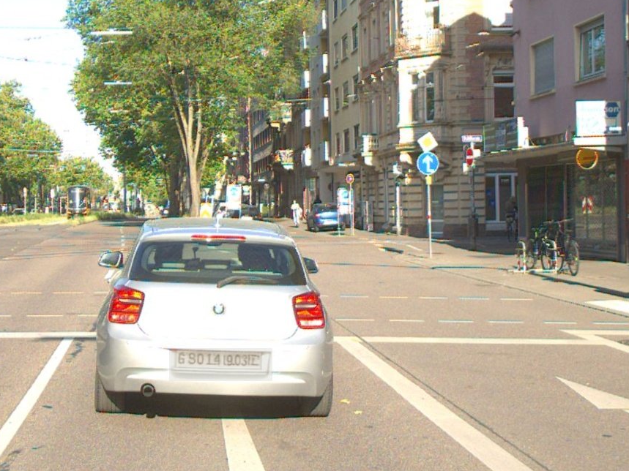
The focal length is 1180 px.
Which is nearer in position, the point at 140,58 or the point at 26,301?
the point at 26,301

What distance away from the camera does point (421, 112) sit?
5331 centimetres

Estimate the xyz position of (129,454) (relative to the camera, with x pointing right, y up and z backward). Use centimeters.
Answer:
(-116, -131, -736)

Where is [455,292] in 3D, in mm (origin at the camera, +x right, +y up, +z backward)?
(2507, -980, -21621)

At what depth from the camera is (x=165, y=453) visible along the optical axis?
7.41 m

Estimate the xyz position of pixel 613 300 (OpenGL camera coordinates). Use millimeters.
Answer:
(4897, -1017, -20009)

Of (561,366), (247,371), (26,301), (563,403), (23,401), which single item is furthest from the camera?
(26,301)

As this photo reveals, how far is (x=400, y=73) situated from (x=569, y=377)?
43228mm

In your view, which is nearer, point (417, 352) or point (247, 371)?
point (247, 371)

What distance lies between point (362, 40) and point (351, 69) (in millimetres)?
4022

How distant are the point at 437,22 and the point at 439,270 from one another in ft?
84.7

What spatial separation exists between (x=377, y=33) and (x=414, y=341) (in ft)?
162

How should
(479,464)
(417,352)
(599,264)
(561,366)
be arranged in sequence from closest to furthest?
1. (479,464)
2. (561,366)
3. (417,352)
4. (599,264)

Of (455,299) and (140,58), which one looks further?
(140,58)

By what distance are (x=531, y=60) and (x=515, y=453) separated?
30.8 meters

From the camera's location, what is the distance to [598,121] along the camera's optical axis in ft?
97.6

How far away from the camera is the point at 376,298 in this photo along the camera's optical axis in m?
19.9

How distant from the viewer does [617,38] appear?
100ft

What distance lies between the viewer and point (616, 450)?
8.01 m

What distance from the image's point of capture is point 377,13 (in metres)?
61.9

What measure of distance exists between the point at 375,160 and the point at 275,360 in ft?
177

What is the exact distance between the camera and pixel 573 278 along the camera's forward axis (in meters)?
24.4

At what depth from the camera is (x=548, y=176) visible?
3632cm
